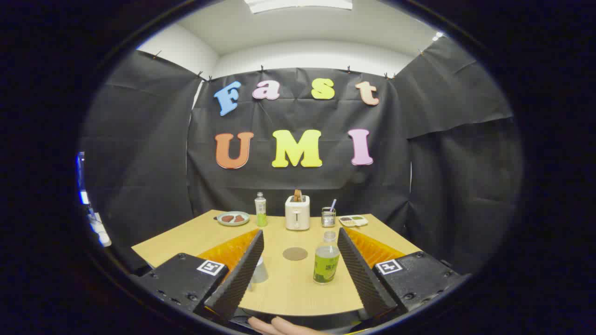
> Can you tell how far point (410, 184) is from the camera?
roughly 940 millimeters
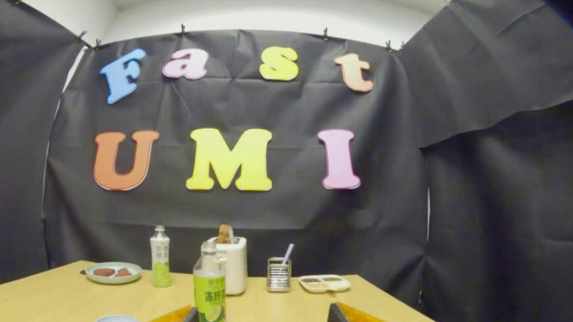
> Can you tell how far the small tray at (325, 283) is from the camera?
roughly 707 millimeters
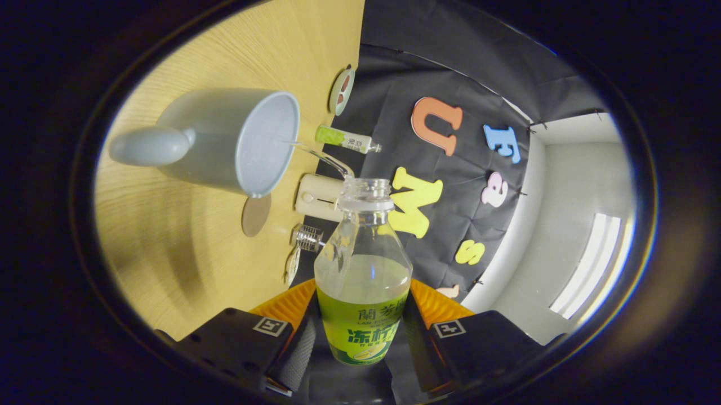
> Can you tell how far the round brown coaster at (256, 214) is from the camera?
roughly 313 millimeters
